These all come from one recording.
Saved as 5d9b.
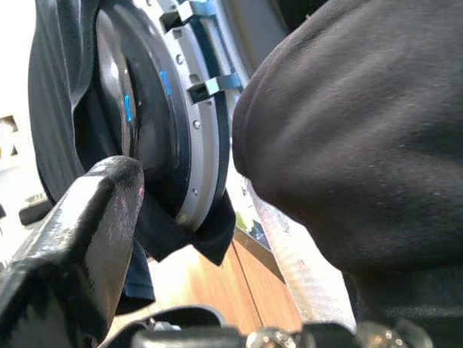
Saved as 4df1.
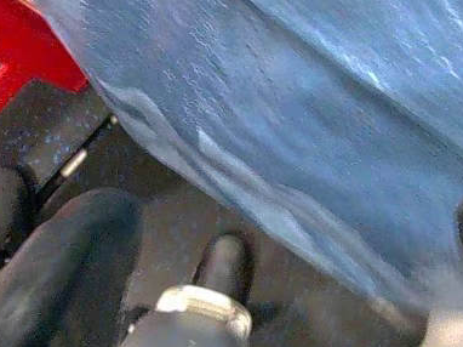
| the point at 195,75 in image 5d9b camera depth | 33.1 cm |
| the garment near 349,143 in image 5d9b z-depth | 7.5 cm |
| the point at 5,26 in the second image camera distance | 46.4 cm |
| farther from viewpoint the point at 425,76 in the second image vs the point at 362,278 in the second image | the point at 362,278 in the second image |
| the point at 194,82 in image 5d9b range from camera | 33.1 cm |
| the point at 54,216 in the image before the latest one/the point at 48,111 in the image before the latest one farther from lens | the point at 48,111 in the image before the latest one |
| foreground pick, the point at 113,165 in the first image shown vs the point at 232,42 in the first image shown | the point at 113,165 in the first image shown |
